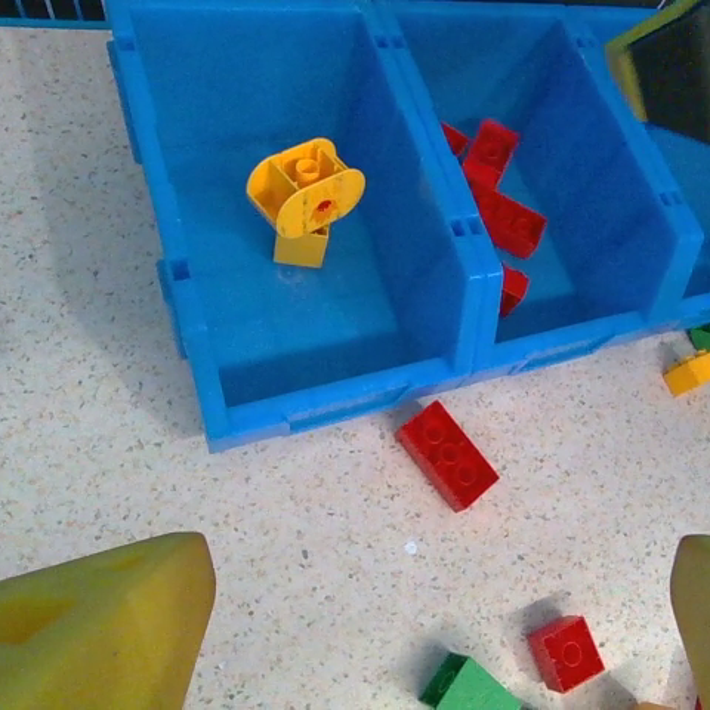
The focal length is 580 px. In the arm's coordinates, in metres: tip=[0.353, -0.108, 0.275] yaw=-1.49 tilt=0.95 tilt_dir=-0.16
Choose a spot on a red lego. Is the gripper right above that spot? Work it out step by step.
Red lego: pixel (434, 440)
Going straight down, the gripper lands at: (290, 603)
Error right in the image ≈ 0.076 m
Error up in the image ≈ 0.096 m
Image right, in the arm's axes = (cos(yaw), sin(yaw)) = (cos(-1.49), sin(-1.49)) = (0.081, -0.997)
Image up, in the arm's axes = (-sin(yaw), cos(yaw)) = (0.997, 0.081)
Move = error right × image right + error up × image up = 0.076 × (0.081, -0.997) + 0.096 × (0.997, 0.081) = (0.102, -0.068) m
Target = tip + move = (0.353, -0.108) + (0.102, -0.068) = (0.455, -0.176) m
Distance to move = √(0.102² + (-0.068)²) = 0.123 m
Lined up (within 0.02 m)? 0.123 ≥ 0.02, so no
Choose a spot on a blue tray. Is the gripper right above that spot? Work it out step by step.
Blue tray: pixel (676, 232)
Going straight down, the gripper lands at: (290, 603)
Error right in the image ≈ 0.205 m
Error up in the image ≈ 0.216 m
Image right, in the arm's axes = (cos(yaw), sin(yaw)) = (cos(-1.49), sin(-1.49)) = (0.081, -0.997)
Image up, in the arm's axes = (-sin(yaw), cos(yaw)) = (0.997, 0.081)
Move = error right × image right + error up × image up = 0.205 × (0.081, -0.997) + 0.216 × (0.997, 0.081) = (0.232, -0.187) m
Target = tip + move = (0.353, -0.108) + (0.232, -0.187) = (0.585, -0.295) m
Distance to move = √(0.232² + (-0.187)²) = 0.298 m
Lined up (within 0.02 m)? 0.298 ≥ 0.02, so no
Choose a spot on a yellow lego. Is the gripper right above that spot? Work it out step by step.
Yellow lego: pixel (302, 188)
Going straight down, the gripper lands at: (290, 603)
Error right in the image ≈ -0.024 m, after correcting for the viewing angle (in raw pixels, the point is right of the landing spot)
Error up in the image ≈ 0.219 m
Image right, in the arm's axes = (cos(yaw), sin(yaw)) = (cos(-1.49), sin(-1.49)) = (0.081, -0.997)
Image up, in the arm's axes = (-sin(yaw), cos(yaw)) = (0.997, 0.081)
Move = error right × image right + error up × image up = -0.024 × (0.081, -0.997) + 0.219 × (0.997, 0.081) = (0.216, 0.042) m
Target = tip + move = (0.353, -0.108) + (0.216, 0.042) = (0.569, -0.066) m
Distance to move = √(0.216² + 0.042²) = 0.220 m
Lined up (within 0.02 m)? 0.220 ≥ 0.02, so no
